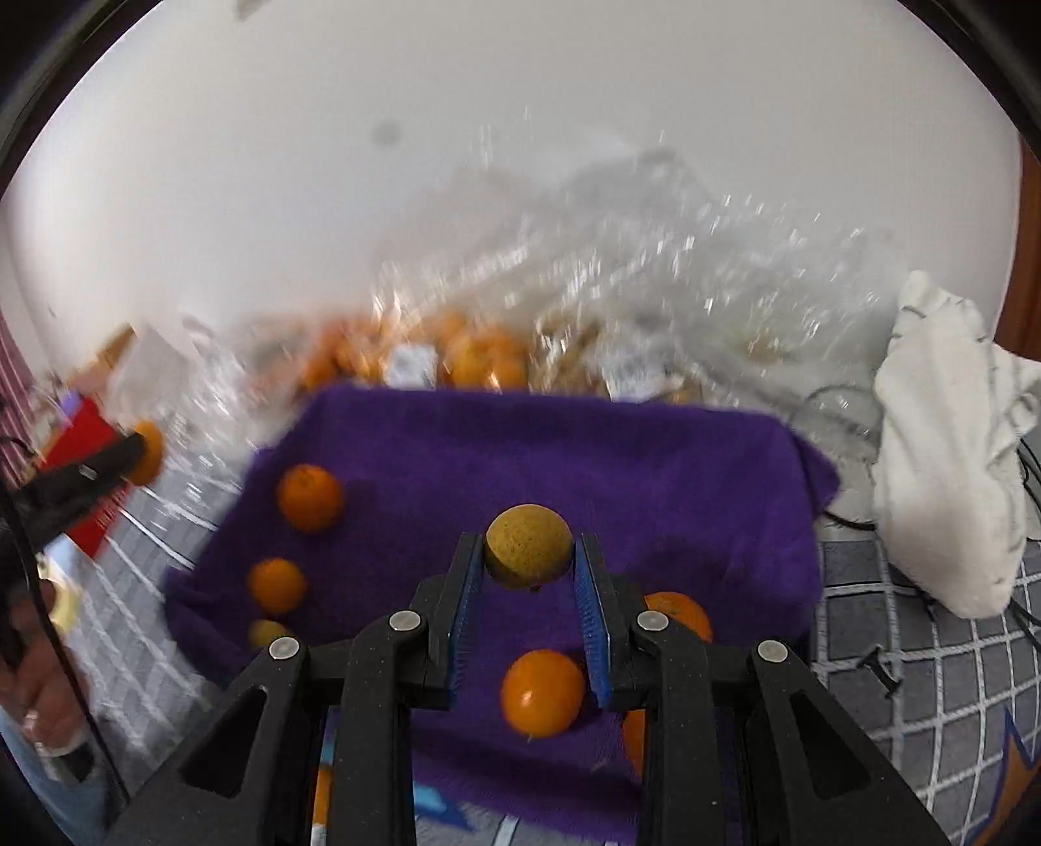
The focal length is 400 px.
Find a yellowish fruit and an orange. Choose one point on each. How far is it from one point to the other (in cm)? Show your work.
Yellowish fruit: at (529, 539), depth ≈ 11.3 cm
Orange: at (544, 685), depth ≈ 12.9 cm
Difference in the image plane ≈ 6.2 cm
Depth difference = 12.9 − 11.3 = 1.6 cm
Total distance = √(difference in the image plane² + depth difference²) = √(6.2² + 1.6²) = 6.4 cm
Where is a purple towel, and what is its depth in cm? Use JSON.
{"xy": [703, 504], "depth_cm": 20.1}
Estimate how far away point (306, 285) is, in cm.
40.7
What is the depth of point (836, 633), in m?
0.134
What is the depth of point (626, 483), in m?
0.221
